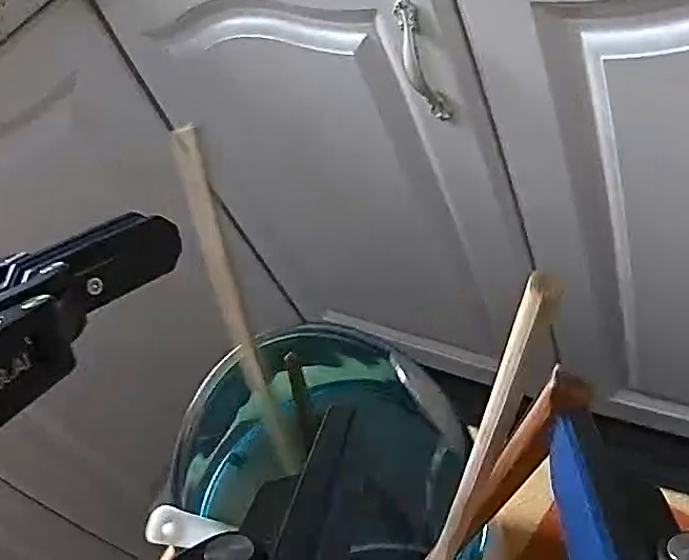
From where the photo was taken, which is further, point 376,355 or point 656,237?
point 656,237

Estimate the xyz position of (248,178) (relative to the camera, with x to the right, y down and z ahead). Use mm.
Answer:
(-117, -121, 772)

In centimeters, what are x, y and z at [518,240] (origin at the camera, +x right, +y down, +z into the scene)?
(15.8, -3.6, 57.8)

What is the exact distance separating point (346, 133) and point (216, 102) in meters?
0.173

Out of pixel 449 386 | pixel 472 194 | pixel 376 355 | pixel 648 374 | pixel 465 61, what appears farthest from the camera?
pixel 449 386

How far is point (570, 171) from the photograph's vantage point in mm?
473

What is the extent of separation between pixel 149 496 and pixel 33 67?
1.926ft

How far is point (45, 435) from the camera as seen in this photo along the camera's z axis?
72.2cm

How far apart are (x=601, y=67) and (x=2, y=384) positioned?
38.6 cm

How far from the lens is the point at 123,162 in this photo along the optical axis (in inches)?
29.08

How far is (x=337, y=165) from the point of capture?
645 mm

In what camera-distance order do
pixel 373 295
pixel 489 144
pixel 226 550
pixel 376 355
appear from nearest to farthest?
pixel 226 550 < pixel 376 355 < pixel 489 144 < pixel 373 295

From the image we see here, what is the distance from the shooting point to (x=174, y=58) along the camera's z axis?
651 mm

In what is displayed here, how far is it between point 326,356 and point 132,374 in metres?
0.641

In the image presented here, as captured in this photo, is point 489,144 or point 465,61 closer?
point 465,61

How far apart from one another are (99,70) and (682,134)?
60.4cm

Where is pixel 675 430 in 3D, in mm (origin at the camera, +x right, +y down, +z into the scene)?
(390, 184, 689)

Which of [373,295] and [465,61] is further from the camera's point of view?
[373,295]

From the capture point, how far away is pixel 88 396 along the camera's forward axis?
2.515 feet

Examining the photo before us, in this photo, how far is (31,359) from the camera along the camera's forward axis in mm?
131

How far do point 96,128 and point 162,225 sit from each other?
1.869 feet

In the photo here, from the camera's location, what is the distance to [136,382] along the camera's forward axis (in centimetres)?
82.3

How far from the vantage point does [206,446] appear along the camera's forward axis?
0.248 meters
